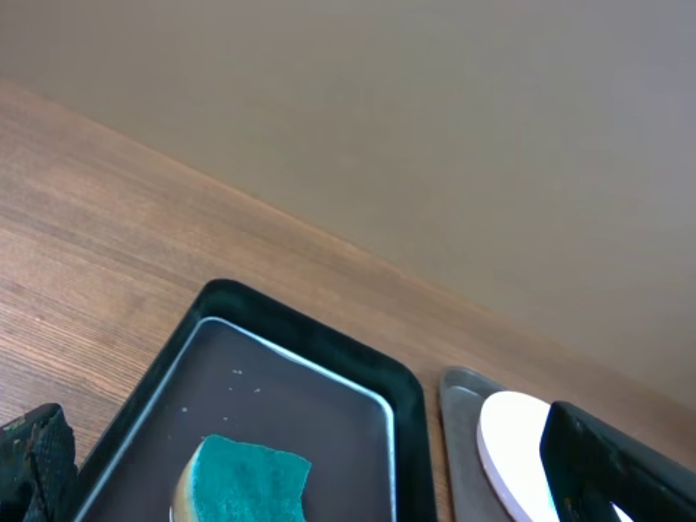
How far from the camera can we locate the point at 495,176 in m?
0.598

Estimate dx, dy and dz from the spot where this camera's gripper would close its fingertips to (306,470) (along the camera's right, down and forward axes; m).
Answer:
(-0.015, 0.084, 0.168)

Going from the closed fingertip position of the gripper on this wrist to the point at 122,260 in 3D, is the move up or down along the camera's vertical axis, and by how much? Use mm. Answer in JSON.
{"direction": "up", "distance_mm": 35}

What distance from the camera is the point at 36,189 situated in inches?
15.64

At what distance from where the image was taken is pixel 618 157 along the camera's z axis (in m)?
0.588

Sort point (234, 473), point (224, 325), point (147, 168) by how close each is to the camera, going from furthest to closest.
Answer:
1. point (147, 168)
2. point (224, 325)
3. point (234, 473)

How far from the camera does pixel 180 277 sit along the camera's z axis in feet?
1.308

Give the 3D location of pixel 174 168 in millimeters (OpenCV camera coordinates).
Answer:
(-215, -114, 566)

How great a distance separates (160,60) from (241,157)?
5.68 inches

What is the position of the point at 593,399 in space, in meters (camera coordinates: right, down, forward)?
(0.310, 0.176, 0.621)

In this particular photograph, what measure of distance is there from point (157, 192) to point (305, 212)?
7.67 inches

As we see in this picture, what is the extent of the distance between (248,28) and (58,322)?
38.3 cm

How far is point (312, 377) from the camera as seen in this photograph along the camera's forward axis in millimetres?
373

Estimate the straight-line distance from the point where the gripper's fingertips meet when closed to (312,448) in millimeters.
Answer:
240

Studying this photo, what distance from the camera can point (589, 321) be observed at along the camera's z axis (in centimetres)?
70.0

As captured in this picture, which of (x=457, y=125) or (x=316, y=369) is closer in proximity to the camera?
(x=316, y=369)

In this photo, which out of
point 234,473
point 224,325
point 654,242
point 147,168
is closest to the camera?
point 234,473

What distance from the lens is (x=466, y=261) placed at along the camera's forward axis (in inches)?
25.75

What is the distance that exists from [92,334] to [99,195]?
0.193m

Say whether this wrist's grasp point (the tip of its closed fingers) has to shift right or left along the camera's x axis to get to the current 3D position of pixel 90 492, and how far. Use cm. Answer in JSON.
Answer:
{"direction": "left", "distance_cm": 11.8}

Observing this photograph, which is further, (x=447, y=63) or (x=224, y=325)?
(x=447, y=63)

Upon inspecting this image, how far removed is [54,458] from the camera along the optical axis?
3.34 inches

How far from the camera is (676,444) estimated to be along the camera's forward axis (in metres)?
0.635

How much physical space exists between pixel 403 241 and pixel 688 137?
13.66 inches

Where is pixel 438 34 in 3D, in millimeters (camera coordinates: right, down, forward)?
(98, -248, 523)

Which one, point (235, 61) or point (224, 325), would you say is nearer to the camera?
point (224, 325)

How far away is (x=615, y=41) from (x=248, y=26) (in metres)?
0.398
